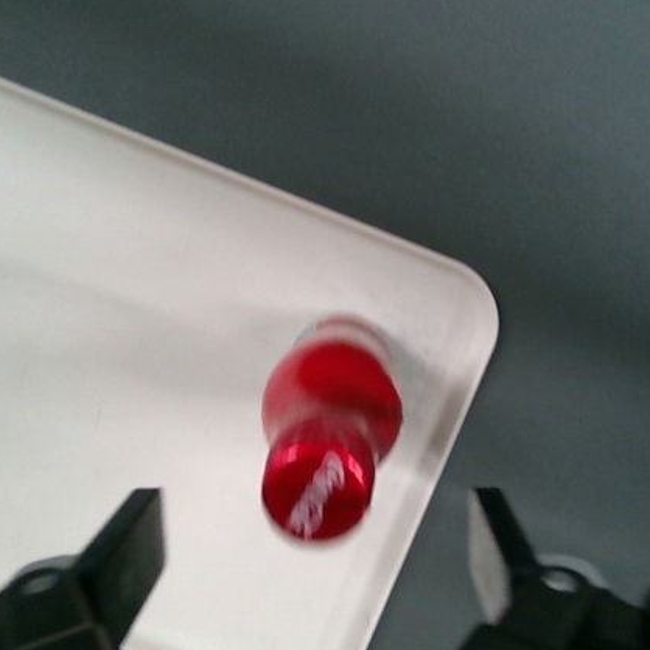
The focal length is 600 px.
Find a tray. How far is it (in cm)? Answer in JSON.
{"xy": [76, 299], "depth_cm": 31.3}
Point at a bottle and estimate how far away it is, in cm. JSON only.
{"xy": [331, 405], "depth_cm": 20.1}
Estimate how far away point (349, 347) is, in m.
0.240
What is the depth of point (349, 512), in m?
0.171
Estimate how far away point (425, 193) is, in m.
0.312
